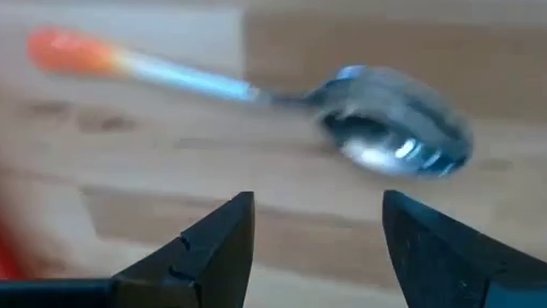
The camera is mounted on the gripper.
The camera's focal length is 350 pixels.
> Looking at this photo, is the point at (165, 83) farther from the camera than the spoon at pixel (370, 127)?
Yes.
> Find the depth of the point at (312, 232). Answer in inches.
Roughly 6.6 inches from the viewpoint.
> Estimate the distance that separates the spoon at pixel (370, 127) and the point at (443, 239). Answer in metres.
Approximately 0.052 metres.
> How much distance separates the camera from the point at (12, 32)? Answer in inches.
6.0 inches, roughly.
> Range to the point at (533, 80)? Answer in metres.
Close to 0.106 metres.
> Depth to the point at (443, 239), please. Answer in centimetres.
That's 7.2 centimetres.
